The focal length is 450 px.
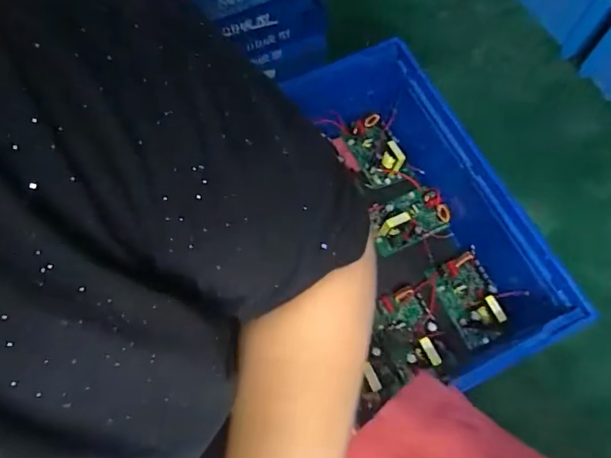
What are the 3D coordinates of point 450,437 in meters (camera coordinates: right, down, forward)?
(0.147, 0.211, 0.461)

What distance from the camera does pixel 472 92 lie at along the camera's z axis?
135.5 cm

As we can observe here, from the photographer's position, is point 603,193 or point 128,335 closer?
point 128,335

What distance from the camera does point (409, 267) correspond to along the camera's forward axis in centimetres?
79.0

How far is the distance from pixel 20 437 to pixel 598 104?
1.42 m

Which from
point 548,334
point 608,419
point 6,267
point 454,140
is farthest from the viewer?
point 608,419

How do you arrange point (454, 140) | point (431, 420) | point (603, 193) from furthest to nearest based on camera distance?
1. point (603, 193)
2. point (454, 140)
3. point (431, 420)

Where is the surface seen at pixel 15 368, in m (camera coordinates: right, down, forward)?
(-0.096, 0.046, 0.150)

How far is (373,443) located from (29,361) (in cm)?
35.1

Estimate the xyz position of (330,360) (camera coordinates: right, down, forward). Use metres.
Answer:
(0.015, 0.079, 0.272)

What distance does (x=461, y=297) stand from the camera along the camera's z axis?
2.524 ft

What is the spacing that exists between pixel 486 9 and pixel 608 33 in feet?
1.17

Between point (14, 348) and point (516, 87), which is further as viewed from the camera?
point (516, 87)

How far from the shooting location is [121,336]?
0.17 metres

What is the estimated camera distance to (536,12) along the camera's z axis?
125.1 cm

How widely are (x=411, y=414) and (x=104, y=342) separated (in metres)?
0.39

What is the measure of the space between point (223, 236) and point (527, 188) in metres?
1.23

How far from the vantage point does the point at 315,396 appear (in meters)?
0.26

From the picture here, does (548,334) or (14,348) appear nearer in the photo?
(14,348)

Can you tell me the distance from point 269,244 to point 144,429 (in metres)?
0.10

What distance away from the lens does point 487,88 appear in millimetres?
1337

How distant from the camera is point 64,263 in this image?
14.7cm

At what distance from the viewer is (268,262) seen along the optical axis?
0.23 m
